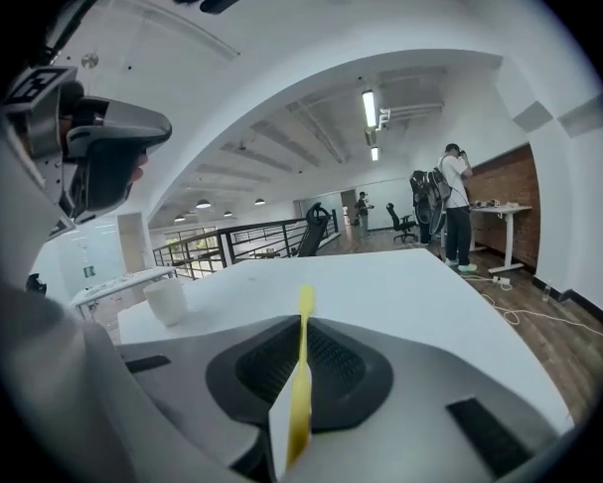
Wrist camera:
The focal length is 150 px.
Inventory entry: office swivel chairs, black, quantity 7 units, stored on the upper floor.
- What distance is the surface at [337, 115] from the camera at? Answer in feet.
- 9.1 feet.
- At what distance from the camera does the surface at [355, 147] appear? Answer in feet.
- 14.2 feet.
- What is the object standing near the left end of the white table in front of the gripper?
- It is a white cup.
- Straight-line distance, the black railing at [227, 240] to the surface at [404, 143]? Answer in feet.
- 17.2 feet.
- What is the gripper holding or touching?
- A thin yellow object with a white part
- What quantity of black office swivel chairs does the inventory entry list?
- The entry lists 7 units.
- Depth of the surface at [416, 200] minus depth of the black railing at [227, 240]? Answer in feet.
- 1.3 feet.
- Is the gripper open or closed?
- The gripper is closed on a thin object.
